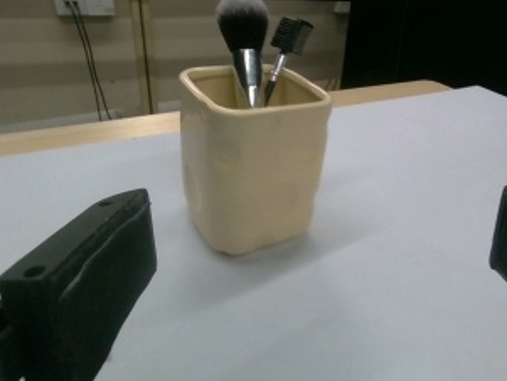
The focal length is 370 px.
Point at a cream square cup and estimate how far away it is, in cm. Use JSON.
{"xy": [253, 149], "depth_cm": 20.5}
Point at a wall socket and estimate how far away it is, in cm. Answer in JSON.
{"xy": [96, 5], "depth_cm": 117.6}
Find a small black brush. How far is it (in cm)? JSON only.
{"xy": [243, 12], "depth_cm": 23.7}
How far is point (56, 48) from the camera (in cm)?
117.4
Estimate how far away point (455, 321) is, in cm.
22.8
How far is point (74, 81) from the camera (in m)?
1.254
